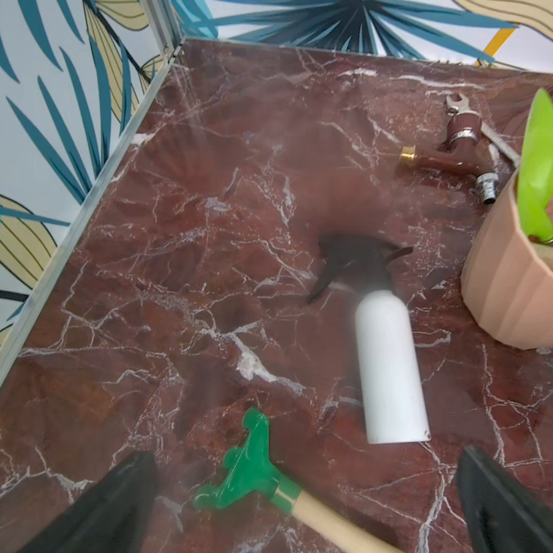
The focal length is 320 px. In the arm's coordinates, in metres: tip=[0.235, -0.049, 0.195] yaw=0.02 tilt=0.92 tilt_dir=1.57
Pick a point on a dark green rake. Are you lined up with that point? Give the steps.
Dark green rake: pixel (252, 470)
Spot straight below the gripper: (297, 452)
Offset right in the picture ≈ -0.036 m
Offset up in the picture ≈ -0.012 m
Picture right, in the arm's axes = (cos(yaw), sin(yaw)) = (cos(0.02), sin(0.02)) = (1.000, 0.020)
Picture up, in the arm's axes = (-sin(yaw), cos(yaw)) = (-0.020, 1.000)
Move = offset right × picture right + offset up × picture up = -0.036 × (1.000, 0.020) + (-0.012) × (-0.020, 1.000) = (-0.036, -0.013) m
Goal = tip + move = (0.235, -0.049) + (-0.036, -0.013) = (0.199, -0.062) m
Distance to move = √((-0.036)² + (-0.013)²) = 0.038 m
Lined up (within 0.02 m)? 0.038 ≥ 0.02, so no
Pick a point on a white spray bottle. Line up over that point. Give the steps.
White spray bottle: pixel (389, 362)
Spot straight below the gripper: (297, 452)
Offset right in the picture ≈ 0.071 m
Offset up in the picture ≈ 0.060 m
Picture right, in the arm's axes = (cos(yaw), sin(yaw)) = (cos(0.02), sin(0.02)) = (1.000, 0.020)
Picture up, in the arm's axes = (-sin(yaw), cos(yaw)) = (-0.020, 1.000)
Move = offset right × picture right + offset up × picture up = 0.071 × (1.000, 0.020) + 0.060 × (-0.020, 1.000) = (0.070, 0.061) m
Goal = tip + move = (0.235, -0.049) + (0.070, 0.061) = (0.305, 0.012) m
Distance to move = √(0.070² + 0.061²) = 0.093 m
Lined up before the move (within 0.02 m)? 0.093 ≥ 0.02, so no
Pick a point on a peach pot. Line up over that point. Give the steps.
Peach pot: pixel (509, 289)
Spot straight below the gripper: (297, 452)
Offset right in the picture ≈ 0.154 m
Offset up in the picture ≈ 0.101 m
Picture right, in the arm's axes = (cos(yaw), sin(yaw)) = (cos(0.02), sin(0.02)) = (1.000, 0.020)
Picture up, in the arm's axes = (-sin(yaw), cos(yaw)) = (-0.020, 1.000)
Move = offset right × picture right + offset up × picture up = 0.154 × (1.000, 0.020) + 0.101 × (-0.020, 1.000) = (0.152, 0.104) m
Goal = tip + move = (0.235, -0.049) + (0.152, 0.104) = (0.387, 0.055) m
Distance to move = √(0.152² + 0.104²) = 0.184 m
Lined up before the move (within 0.02 m)? 0.184 ≥ 0.02, so no
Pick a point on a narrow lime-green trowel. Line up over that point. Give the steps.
Narrow lime-green trowel: pixel (540, 166)
Spot straight below the gripper: (297, 452)
Offset right in the picture ≈ 0.171 m
Offset up in the picture ≈ 0.173 m
Picture right, in the arm's axes = (cos(yaw), sin(yaw)) = (cos(0.02), sin(0.02)) = (1.000, 0.020)
Picture up, in the arm's axes = (-sin(yaw), cos(yaw)) = (-0.020, 1.000)
Move = offset right × picture right + offset up × picture up = 0.171 × (1.000, 0.020) + 0.173 × (-0.020, 1.000) = (0.168, 0.176) m
Goal = tip + move = (0.235, -0.049) + (0.168, 0.176) = (0.403, 0.127) m
Distance to move = √(0.168² + 0.176²) = 0.243 m
Lined up before the move (within 0.02 m)? 0.243 ≥ 0.02, so no
